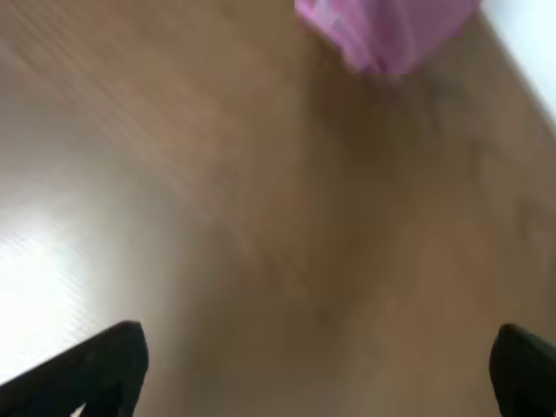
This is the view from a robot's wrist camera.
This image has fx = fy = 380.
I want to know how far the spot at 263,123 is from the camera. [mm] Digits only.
349
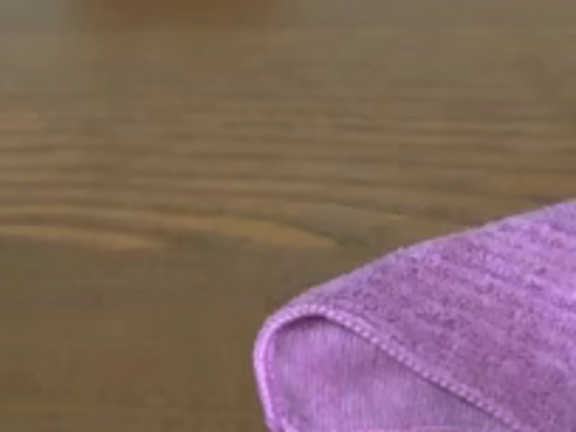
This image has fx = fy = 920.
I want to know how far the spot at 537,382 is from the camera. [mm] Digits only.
265
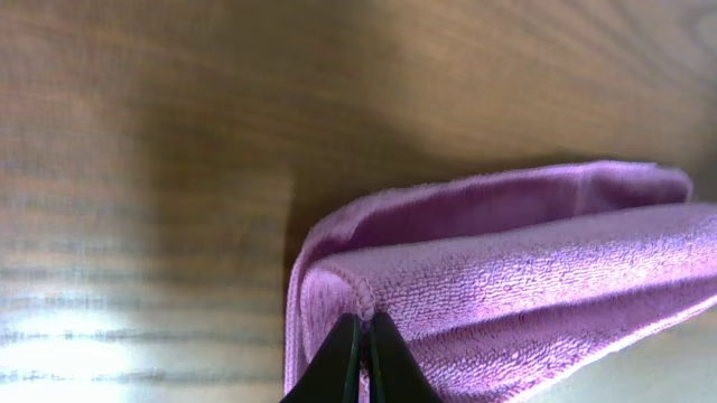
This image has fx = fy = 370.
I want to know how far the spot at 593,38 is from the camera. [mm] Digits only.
225
